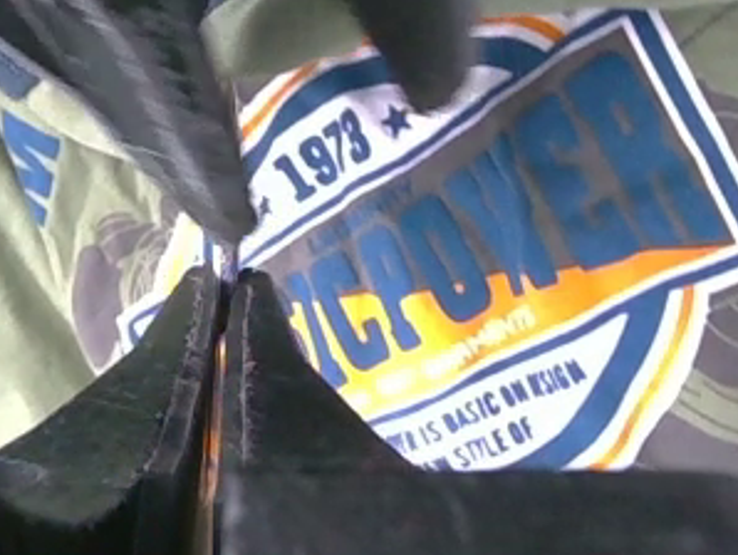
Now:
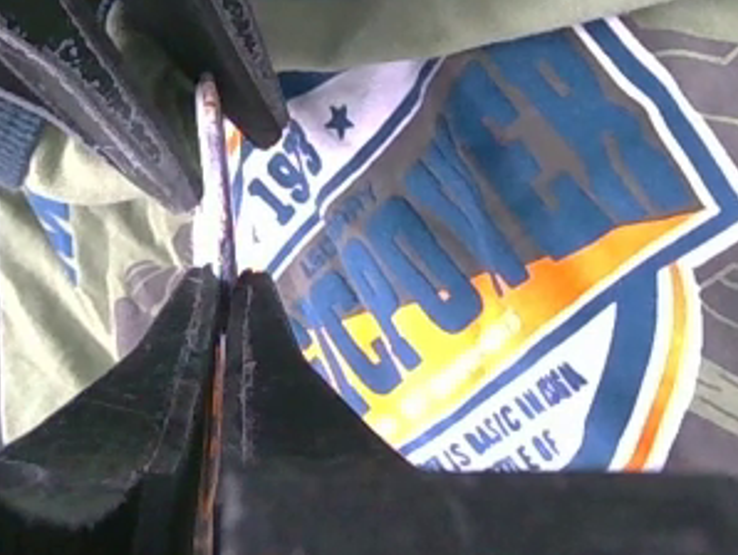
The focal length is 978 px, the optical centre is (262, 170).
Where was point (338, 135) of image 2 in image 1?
[391, 132]
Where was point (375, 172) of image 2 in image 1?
[418, 171]
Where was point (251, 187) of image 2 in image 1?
[277, 162]
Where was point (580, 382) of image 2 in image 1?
[578, 378]
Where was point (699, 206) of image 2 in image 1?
[730, 242]
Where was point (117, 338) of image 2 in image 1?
[75, 284]
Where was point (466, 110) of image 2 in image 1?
[533, 132]
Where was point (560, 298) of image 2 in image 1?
[580, 304]
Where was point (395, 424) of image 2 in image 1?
[368, 398]
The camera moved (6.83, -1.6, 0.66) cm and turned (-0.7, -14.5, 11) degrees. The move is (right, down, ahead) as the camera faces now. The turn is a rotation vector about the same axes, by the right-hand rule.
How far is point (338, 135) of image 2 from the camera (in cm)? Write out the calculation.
Same point in image 1: (391, 132)
Lens distortion: small
With the camera's turn undone = (391, 132) rotated by (0.7, 14.5, -11) degrees = (644, 67)
Disparity in x = 644 - 338 = 306 px
Pixels from centre = 644 - 262 = 382 px
Depth = (focal length * move right - pixels from centre * move ahead) / disparity = (978 * 6.83 - 382 * 0.66) / 306 = (6679.74 - 252.12) / 306 = 6427.62 / 306 = 21.0 cm
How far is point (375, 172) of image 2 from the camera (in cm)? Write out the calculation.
Same point in image 1: (418, 171)
Lens distortion: small
With the camera's turn undone = (418, 171) rotated by (0.7, 14.5, -11) degrees = (683, 102)
Disparity in x = 683 - 375 = 308 px
Pixels from centre = 683 - 262 = 421 px
Depth = (focal length * move right - pixels from centre * move ahead) / disparity = (978 * 6.83 - 421 * 0.66) / 308 = (6679.74 - 277.86) / 308 = 6401.88 / 308 = 20.8 cm
